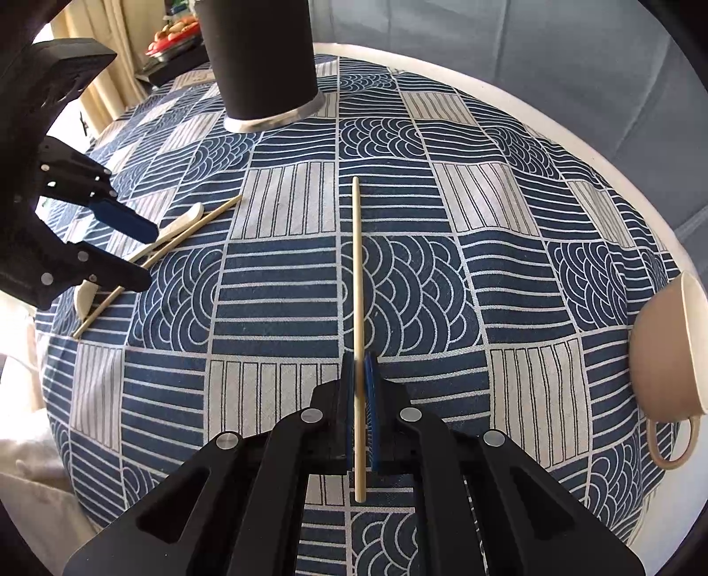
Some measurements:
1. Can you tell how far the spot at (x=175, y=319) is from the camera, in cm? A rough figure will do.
Looks like 14 centimetres.
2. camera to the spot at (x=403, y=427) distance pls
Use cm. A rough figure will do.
Depth: 7 centimetres.
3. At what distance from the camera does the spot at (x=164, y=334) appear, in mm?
The camera is 138 millimetres from the spot at (x=164, y=334).
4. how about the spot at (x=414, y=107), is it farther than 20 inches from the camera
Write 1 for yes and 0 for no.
0
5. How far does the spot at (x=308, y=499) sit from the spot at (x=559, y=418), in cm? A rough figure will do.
Roughly 14 centimetres in a straight line.
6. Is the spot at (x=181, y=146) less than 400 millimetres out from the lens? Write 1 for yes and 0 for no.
1
